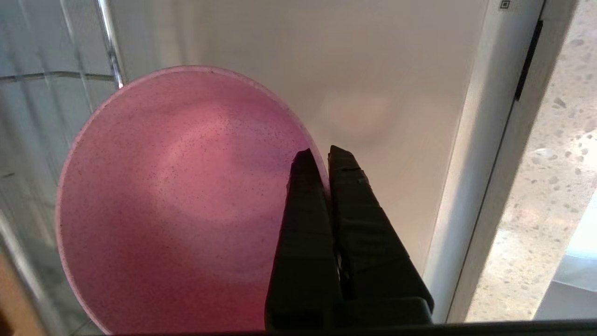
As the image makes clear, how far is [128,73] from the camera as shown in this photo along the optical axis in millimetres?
275

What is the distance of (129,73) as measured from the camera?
0.27 metres

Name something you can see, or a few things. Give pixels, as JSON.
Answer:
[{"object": "pink bowl", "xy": [177, 200]}]
